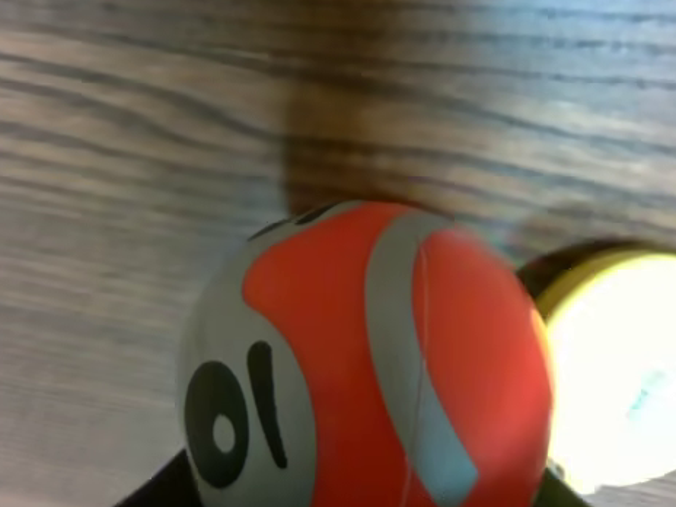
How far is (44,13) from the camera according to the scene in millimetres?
94

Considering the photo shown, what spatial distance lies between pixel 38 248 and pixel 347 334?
9.8 cm

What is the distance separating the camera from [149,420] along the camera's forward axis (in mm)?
149

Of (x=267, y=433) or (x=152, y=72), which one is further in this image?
(x=152, y=72)

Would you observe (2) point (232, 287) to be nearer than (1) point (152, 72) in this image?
Yes

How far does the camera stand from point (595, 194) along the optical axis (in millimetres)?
94

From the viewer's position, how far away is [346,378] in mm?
60

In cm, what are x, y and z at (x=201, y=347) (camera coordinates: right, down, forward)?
(-2.0, 1.4, 7.2)

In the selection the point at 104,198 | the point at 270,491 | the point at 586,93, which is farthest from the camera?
the point at 104,198

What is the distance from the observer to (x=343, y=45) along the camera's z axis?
0.289ft

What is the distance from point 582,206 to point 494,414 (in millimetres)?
57

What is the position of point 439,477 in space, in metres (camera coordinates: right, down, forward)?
(0.012, 0.027, 0.056)

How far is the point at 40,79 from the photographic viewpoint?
0.100 meters

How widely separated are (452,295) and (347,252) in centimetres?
1.6

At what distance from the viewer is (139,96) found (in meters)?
0.099

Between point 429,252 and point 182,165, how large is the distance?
0.204 feet

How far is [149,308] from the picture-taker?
12.7cm

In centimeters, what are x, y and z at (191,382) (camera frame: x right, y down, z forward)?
(-2.2, 1.9, 7.1)

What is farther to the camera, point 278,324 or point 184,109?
point 184,109

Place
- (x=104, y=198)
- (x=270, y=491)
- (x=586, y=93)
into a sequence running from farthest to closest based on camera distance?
(x=104, y=198), (x=586, y=93), (x=270, y=491)

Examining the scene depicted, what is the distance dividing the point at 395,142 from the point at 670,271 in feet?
0.202

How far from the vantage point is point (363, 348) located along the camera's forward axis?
61 mm

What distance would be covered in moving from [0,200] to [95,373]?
5.5cm
